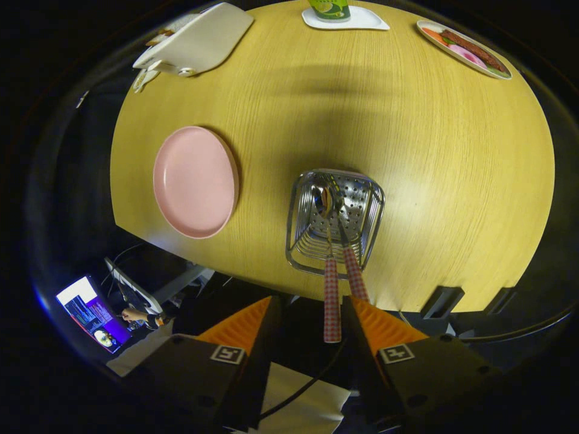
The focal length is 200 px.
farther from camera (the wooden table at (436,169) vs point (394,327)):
The wooden table at (436,169)
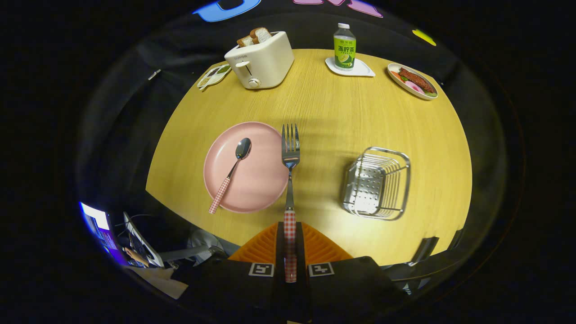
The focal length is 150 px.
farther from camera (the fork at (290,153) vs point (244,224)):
Point (244,224)
